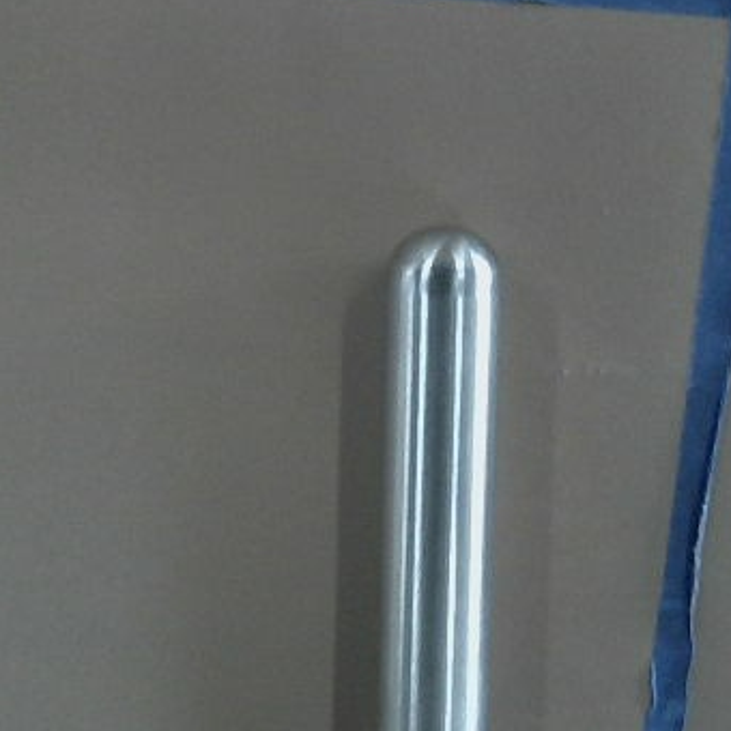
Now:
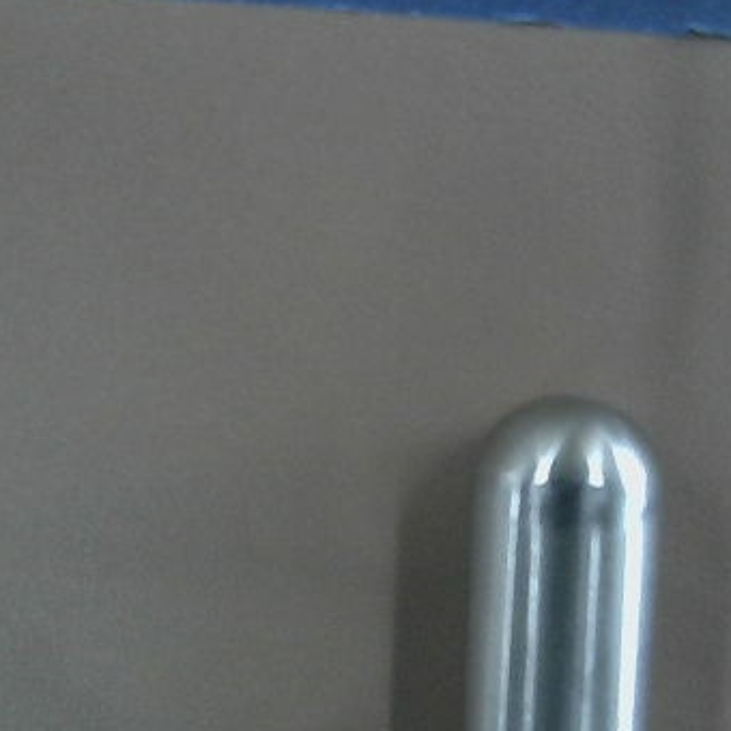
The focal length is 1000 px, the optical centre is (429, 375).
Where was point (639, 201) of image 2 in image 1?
[491, 106]
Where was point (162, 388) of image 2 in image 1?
[191, 231]
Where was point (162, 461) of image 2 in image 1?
[191, 279]
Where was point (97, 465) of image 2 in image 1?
[149, 283]
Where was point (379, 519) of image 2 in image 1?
[332, 316]
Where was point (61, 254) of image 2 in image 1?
[126, 144]
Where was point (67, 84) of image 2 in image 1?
[131, 35]
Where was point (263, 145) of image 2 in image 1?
[254, 72]
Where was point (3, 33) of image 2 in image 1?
[91, 2]
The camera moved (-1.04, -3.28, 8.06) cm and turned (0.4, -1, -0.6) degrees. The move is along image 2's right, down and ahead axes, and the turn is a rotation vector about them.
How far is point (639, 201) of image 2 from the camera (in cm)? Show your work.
Same point in image 1: (491, 106)
Lens distortion: small
Without the rotation = (491, 106) rotated by (-0.4, 1, 0.6) degrees = (511, 114)
Parallax in x = 511 - 639 = -128 px
Pixels from centre = 511 - 429 = 82 px
Depth = (focal length * move right - pixels from centre * move ahead) / parallax = (1000 * (-1.04) - 82 * 8.06) / (-128) = (-1040 - 660.92) / (-128) = -1700.92 / (-128) = 13.3 cm
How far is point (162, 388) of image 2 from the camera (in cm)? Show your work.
Same point in image 1: (191, 231)
Lens distortion: small
Without the rotation = (191, 231) rotated by (-0.4, 1, 0.6) degrees = (211, 236)
Parallax in y = 236 - 388 = -152 px
Pixels from centre = 236 - 375 = -139 px
Depth = (focal length * move down - pixels from centre * move ahead) / parallax = (1000 * (-3.28) - (-139) * 8.06) / (-152) = (-3280 - (-1120.34)) / (-152) = -2159.66 / (-152) = 14.2 cm
